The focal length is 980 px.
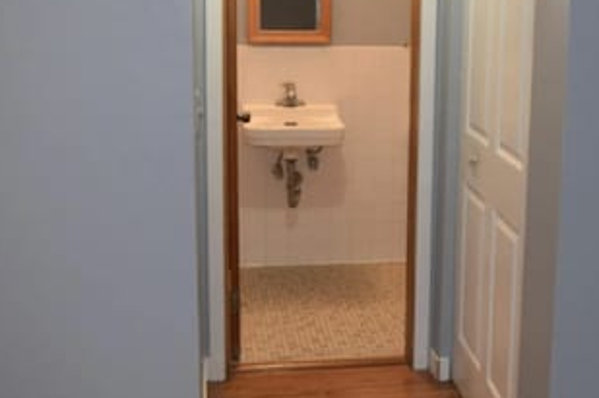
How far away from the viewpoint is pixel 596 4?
93.2 inches

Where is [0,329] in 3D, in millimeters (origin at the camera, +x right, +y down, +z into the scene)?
(-696, 302, 2409)

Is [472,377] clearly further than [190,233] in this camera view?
Yes

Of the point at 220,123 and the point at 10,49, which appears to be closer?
the point at 10,49

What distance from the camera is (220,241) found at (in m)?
3.71

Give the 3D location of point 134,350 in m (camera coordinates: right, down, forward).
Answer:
(-0.40, 0.36, 2.46)

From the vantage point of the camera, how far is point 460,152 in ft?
11.8

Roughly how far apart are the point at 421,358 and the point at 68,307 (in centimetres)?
184

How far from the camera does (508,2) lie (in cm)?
294

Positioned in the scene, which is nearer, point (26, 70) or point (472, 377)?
point (26, 70)

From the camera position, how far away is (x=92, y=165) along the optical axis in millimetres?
2344

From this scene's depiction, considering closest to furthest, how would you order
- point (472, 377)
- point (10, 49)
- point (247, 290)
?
point (10, 49), point (472, 377), point (247, 290)

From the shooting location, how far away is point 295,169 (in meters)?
5.03

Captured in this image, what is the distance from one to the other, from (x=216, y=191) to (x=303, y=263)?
5.41ft

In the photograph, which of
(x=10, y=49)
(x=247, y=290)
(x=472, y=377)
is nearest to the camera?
(x=10, y=49)

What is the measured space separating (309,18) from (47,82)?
8.82 feet

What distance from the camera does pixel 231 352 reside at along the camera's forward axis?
3954 mm

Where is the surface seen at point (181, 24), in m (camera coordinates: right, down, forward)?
(-0.27, -0.40, 2.29)

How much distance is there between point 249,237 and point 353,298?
725 millimetres

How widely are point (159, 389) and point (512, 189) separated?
1.21m

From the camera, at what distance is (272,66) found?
4.89 meters

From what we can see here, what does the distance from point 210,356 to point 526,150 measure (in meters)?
1.57

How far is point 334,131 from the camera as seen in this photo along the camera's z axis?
4611 millimetres
